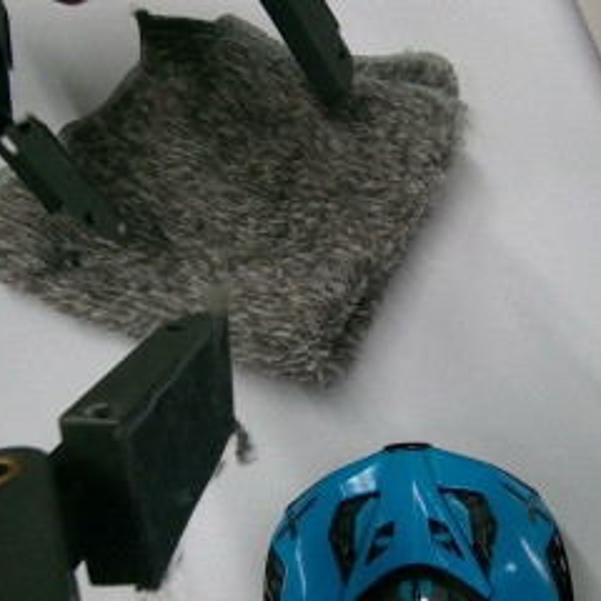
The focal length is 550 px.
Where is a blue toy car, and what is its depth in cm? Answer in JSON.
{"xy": [419, 527], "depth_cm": 12.3}
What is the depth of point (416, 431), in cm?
15.8
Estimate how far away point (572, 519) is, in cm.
14.2
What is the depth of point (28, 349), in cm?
18.4
